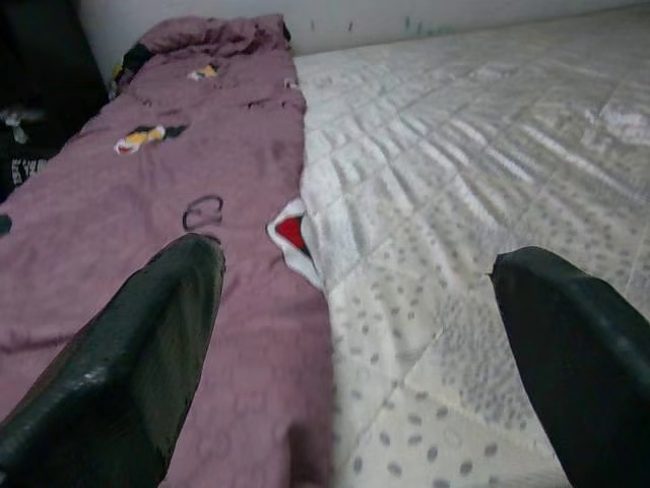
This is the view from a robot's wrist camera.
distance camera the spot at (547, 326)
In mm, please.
80 millimeters

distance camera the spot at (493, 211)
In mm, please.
440 millimeters

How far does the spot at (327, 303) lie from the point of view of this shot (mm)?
341 millimeters

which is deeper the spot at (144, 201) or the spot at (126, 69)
The spot at (126, 69)

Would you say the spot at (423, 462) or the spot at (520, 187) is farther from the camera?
The spot at (520, 187)

